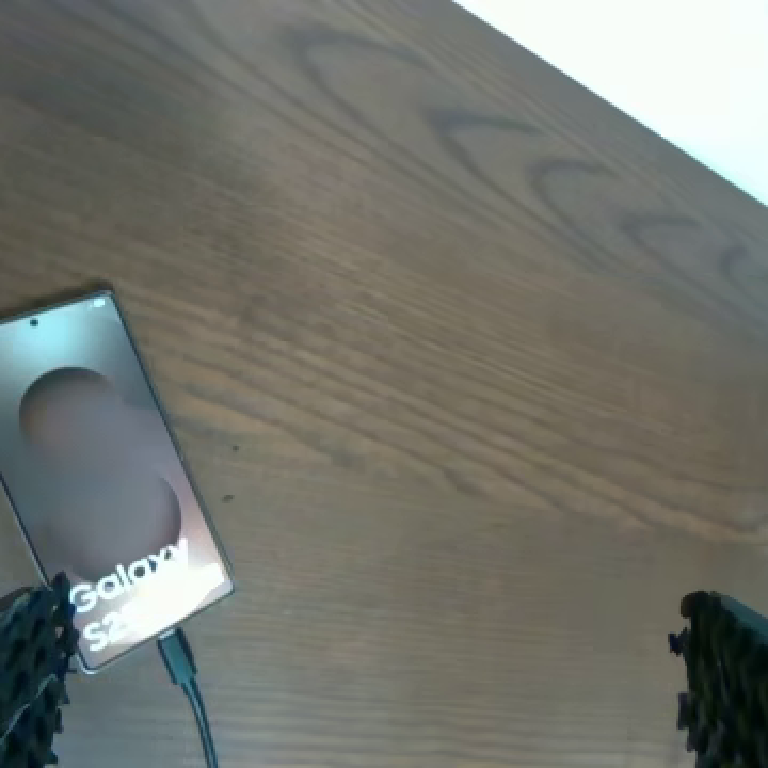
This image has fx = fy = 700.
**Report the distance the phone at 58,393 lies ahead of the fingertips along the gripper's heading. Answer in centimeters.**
21.2 cm.

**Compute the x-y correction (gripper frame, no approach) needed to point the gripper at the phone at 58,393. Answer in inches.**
Left 6.1 in, down 2.8 in.

